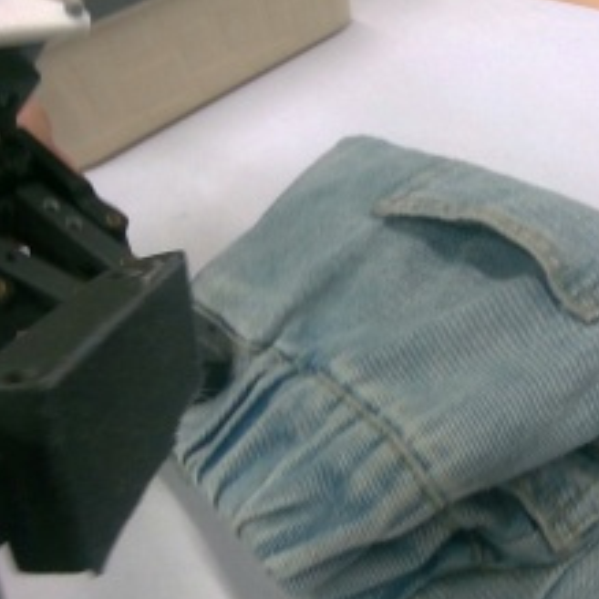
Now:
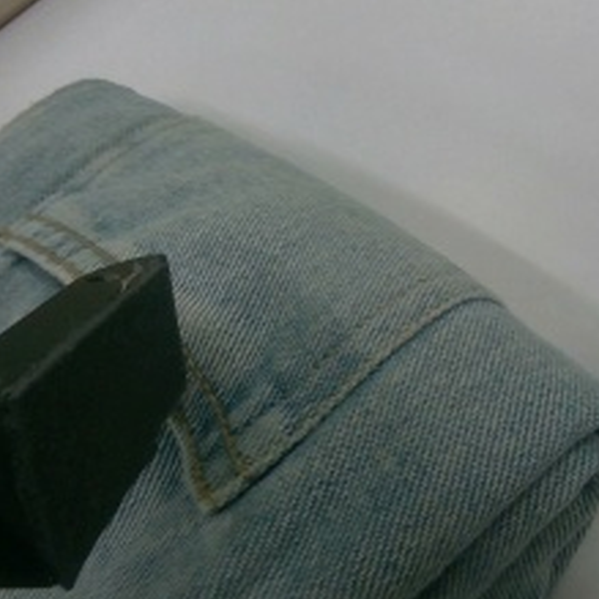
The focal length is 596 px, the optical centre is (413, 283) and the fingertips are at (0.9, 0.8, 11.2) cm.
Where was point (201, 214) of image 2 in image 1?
[530, 201]
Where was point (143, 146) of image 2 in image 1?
[452, 170]
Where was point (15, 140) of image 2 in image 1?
[351, 160]
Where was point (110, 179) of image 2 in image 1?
[443, 184]
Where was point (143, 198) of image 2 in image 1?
[481, 192]
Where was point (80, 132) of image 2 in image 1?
[402, 160]
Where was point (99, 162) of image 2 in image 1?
[423, 177]
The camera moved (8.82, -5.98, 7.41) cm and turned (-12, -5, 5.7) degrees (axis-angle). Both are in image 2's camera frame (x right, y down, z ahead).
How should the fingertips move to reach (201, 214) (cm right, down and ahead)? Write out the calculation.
Same point in image 1: (530, 201)
Lens distortion: small
Without the rotation = (530, 201) rotated by (12, 5, -5.7) degrees = (577, 50)
Disparity in x = 577 − 201 = 376 px
Pixels from centre = 577 − 413 = 164 px
Depth = (focal length × move right − pixels from centre × move ahead) / disparity = (596 × 8.82 − 164 × 7.41) / 376 = (5256.72 − 1215.24) / 376 = 4041.48 / 376 = 10.7 cm
Right of the camera = (x − centre x) × depth / focal length = (201 − 413) × 10.7 / 596 = -3.8 cm
Down from the camera = (y − centre y) × depth / focal length = (214 − 283) × 10.7 / 596 = -1.2 cm
Offset = (right, down, depth) − fingertips = (-3.8, -1.2, 10.7) − (0.9, 0.8, 11.2) = (-4.7, -2.0, -0.5) cm
Between the fingers? no
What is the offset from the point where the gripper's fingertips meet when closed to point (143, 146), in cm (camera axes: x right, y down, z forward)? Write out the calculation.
Same point in image 1: (452, 170)
Lens distortion: small
Without the rotation = (452, 170) rotated by (12, 5, -5.7) degrees = (490, 25)
Disparity in x = 490 − 143 = 347 px
Pixels from centre = 490 − 413 = 77 px
Depth = (focal length × move right − pixels from centre × move ahead) / disparity = (596 × 8.82 − 77 × 7.41) / 347 = (5256.72 − 570.57) / 347 = 4686.15 / 347 = 13.5 cm
Right of the camera = (x − centre x) × depth / focal length = (143 − 413) × 13.5 / 596 = -6.1 cm
Down from the camera = (y − centre y) × depth / focal length = (146 − 283) × 13.5 / 596 = -3.1 cm
Offset = (right, down, depth) − fingertips = (-6.1, -3.1, 13.5) − (0.9, 0.8, 11.2) = (-7.0, -3.9, 2.3) cm
Between the fingers? no
